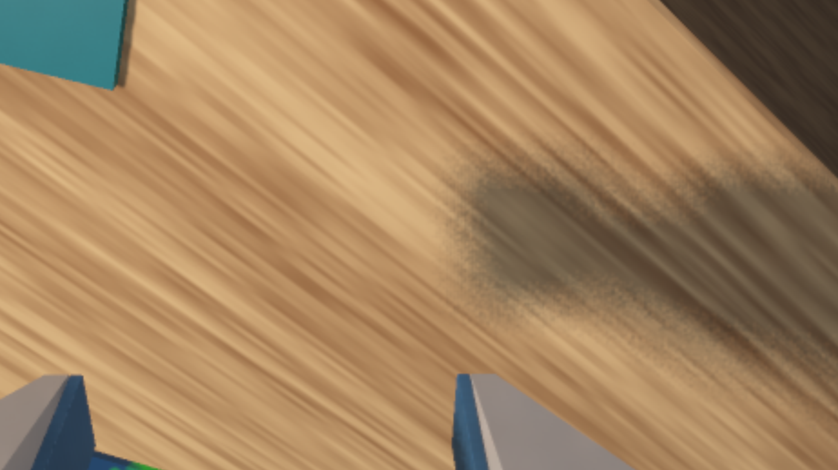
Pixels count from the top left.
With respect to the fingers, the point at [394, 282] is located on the right.
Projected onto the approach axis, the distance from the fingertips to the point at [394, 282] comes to 4.9 in.
